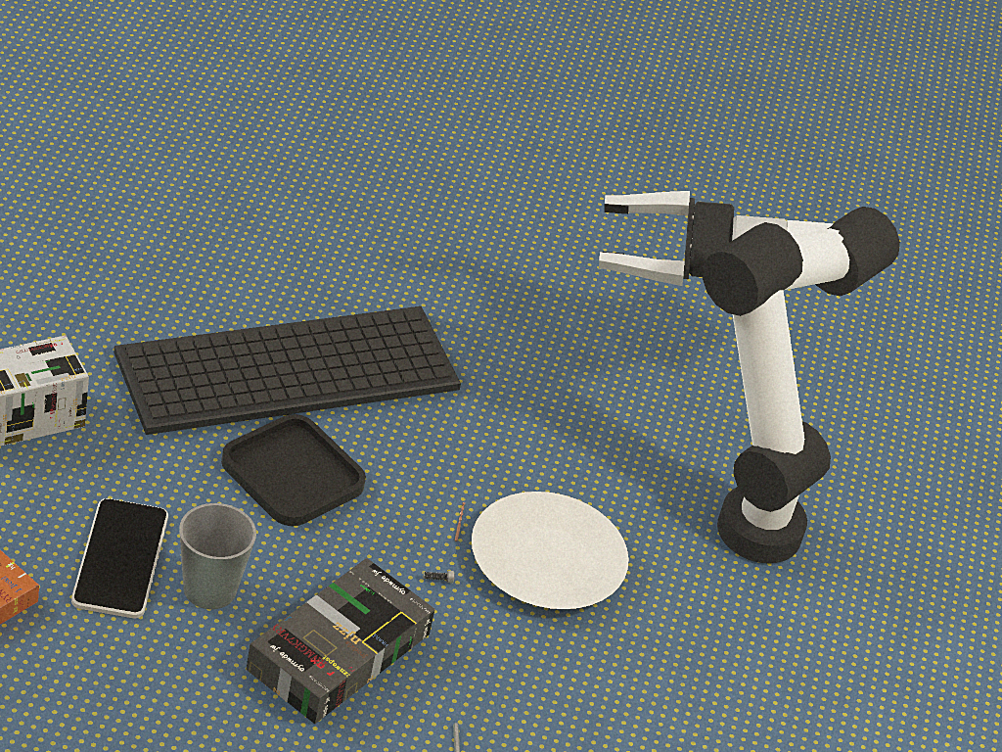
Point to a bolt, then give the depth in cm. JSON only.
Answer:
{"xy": [439, 576], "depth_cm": 259.9}

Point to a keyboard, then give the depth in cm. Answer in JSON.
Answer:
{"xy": [284, 369], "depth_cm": 277.2}

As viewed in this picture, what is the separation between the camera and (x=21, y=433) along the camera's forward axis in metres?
2.640

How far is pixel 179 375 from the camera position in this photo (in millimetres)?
2738

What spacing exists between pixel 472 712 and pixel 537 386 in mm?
486

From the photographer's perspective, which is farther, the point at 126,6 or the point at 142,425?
the point at 126,6

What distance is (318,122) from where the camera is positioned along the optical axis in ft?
10.273

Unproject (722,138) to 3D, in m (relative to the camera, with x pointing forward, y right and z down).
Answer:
(3.250, 0.283, -0.303)

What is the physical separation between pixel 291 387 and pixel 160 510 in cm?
23.2

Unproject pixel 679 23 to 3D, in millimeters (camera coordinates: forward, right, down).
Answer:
(3425, 240, -473)

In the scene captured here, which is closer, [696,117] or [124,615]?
[124,615]

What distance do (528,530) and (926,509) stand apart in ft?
1.507

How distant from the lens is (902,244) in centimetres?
315.2

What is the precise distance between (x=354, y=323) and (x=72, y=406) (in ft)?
1.165

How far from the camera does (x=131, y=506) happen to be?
2.597 metres

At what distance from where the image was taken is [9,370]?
103.04 inches

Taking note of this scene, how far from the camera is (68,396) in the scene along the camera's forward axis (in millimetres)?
2637

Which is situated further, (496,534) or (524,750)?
(496,534)

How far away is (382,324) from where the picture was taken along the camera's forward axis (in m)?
2.855
